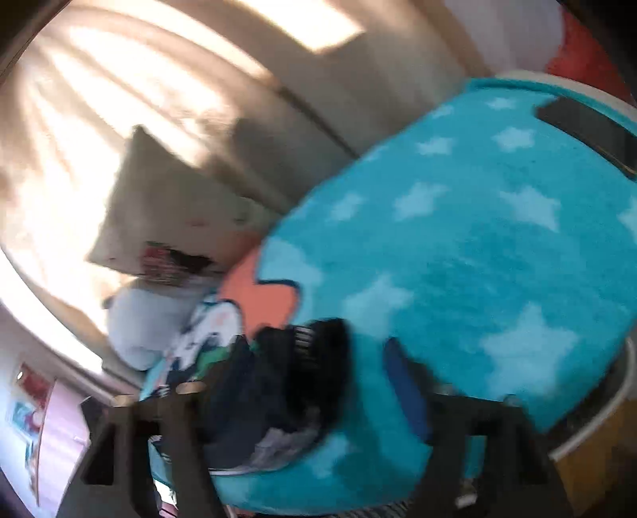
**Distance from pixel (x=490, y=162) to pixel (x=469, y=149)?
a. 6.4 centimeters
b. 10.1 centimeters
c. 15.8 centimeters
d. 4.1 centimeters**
d. 4.1 centimeters

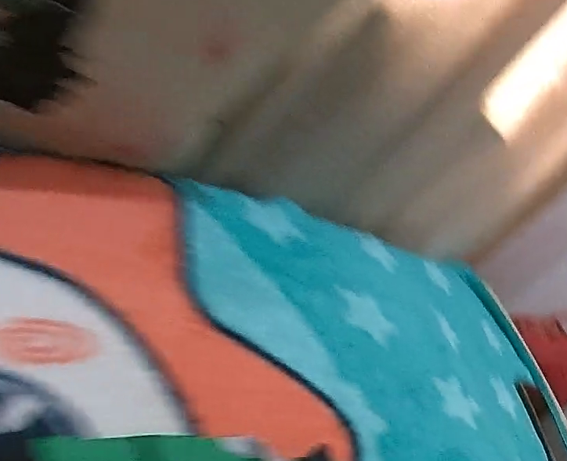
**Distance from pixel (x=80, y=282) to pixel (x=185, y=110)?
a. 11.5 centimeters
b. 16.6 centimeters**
a. 11.5 centimeters

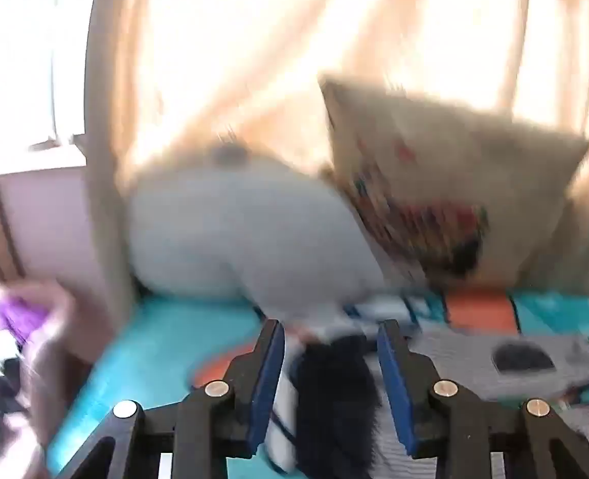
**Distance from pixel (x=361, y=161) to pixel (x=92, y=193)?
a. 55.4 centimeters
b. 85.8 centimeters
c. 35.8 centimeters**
c. 35.8 centimeters

